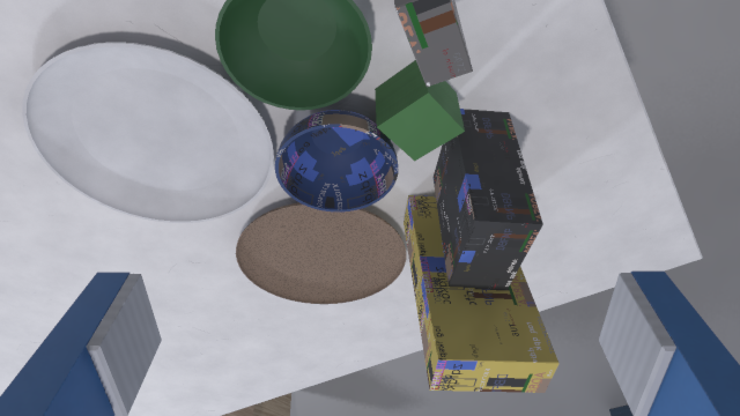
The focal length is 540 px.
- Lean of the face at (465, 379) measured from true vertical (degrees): 78 degrees
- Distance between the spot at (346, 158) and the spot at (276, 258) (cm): 19.3 cm
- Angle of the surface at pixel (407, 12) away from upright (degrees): 89 degrees
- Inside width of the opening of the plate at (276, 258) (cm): 20.1 cm
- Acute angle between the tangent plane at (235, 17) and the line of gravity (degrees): 37 degrees
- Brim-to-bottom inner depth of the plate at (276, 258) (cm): 1.5 cm
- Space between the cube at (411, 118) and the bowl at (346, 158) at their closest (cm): 0.6 cm
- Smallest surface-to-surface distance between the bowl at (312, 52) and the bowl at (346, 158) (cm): 0.7 cm
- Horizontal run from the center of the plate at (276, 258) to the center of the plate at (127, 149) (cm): 23.6 cm
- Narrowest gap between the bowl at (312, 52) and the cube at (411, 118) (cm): 3.0 cm
